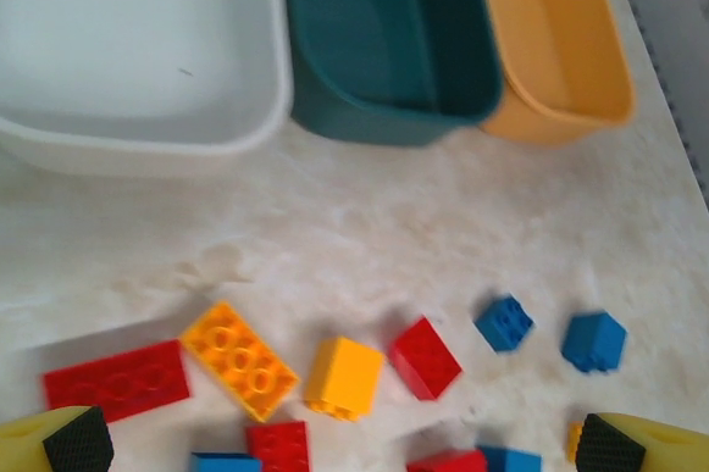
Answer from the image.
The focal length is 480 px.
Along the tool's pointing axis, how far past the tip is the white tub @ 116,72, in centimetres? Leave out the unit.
24.3
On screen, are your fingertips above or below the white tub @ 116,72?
below
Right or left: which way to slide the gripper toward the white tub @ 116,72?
left
